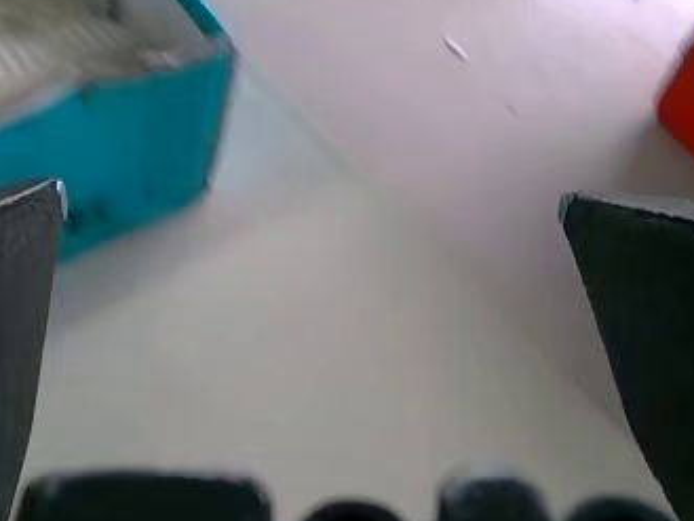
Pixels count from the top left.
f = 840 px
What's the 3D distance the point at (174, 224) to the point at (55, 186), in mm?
About 180mm.
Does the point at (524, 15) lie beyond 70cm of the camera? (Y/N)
N
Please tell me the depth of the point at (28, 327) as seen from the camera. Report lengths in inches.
It's 3.4in away.
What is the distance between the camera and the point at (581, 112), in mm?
Close to 362mm.
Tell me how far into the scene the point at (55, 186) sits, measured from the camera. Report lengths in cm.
Around 9.8cm.
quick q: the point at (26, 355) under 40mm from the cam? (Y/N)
N
